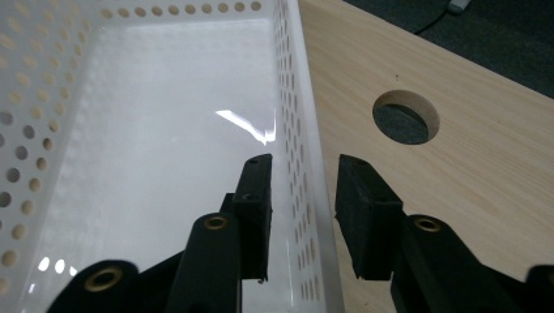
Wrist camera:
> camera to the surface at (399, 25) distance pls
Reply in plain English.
50.0 inches, roughly.
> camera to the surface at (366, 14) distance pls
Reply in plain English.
10.5 inches, roughly.
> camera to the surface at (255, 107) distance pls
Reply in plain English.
8.2 inches, roughly.
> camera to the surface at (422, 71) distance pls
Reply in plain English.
9.2 inches, roughly.
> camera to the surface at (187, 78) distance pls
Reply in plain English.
8.6 inches, roughly.
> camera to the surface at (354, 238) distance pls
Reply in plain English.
3.2 inches, roughly.
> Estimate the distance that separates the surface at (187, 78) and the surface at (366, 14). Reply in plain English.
About 7.0 inches apart.
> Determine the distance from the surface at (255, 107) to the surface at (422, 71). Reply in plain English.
Approximately 5.7 inches.
